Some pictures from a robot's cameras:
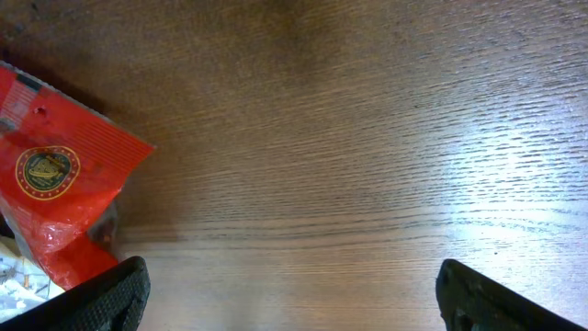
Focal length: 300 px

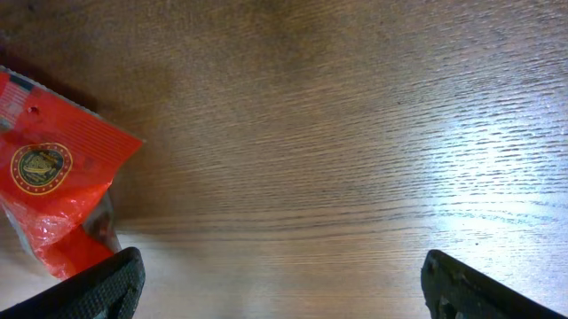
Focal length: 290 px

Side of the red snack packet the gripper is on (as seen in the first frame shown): right
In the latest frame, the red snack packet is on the left.
